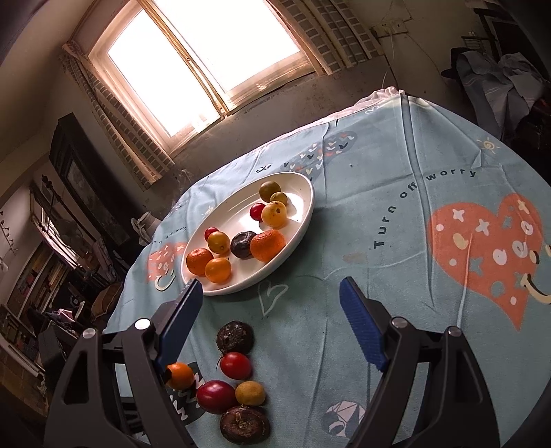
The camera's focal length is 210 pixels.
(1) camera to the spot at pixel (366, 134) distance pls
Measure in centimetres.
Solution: About 34.9 centimetres.
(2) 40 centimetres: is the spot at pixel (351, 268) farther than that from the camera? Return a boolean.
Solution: False
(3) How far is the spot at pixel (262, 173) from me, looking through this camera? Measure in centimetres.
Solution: About 52.5 centimetres.
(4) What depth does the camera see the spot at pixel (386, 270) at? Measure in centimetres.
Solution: About 17.5 centimetres.
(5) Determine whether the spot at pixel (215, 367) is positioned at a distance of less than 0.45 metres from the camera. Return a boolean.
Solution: True
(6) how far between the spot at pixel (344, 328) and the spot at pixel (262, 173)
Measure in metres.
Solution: About 0.433 metres.
